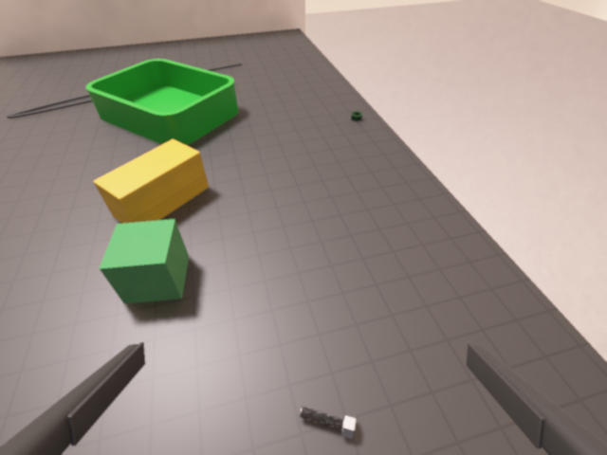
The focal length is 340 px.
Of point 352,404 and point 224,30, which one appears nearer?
point 352,404

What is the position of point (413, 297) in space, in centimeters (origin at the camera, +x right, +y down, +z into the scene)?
(7.6, 4.8, 23.3)

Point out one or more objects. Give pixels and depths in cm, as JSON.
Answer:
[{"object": "bolt", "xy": [331, 420], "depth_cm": 17.4}, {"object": "tray", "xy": [165, 96], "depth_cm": 45.8}, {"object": "cube", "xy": [146, 262], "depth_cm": 20.8}, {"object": "nut", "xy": [356, 116], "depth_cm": 40.3}, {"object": "block", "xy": [154, 183], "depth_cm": 27.0}]

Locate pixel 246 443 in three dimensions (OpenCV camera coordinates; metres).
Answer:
(-0.029, 0.110, 0.173)

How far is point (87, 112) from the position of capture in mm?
434

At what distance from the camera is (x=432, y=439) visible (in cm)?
17.3

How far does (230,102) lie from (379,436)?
0.369 meters

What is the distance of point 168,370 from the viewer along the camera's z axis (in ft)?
0.656

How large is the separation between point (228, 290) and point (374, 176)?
0.585 feet

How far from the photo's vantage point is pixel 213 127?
0.399 meters

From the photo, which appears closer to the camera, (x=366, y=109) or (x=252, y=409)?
(x=252, y=409)

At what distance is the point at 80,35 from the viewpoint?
1.951 feet

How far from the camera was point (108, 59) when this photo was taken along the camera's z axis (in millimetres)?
569

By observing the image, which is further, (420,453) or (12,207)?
(12,207)

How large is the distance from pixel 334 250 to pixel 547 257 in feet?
5.039

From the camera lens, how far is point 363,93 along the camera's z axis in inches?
101.40

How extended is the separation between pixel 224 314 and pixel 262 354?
0.039m

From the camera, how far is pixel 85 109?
17.31 inches
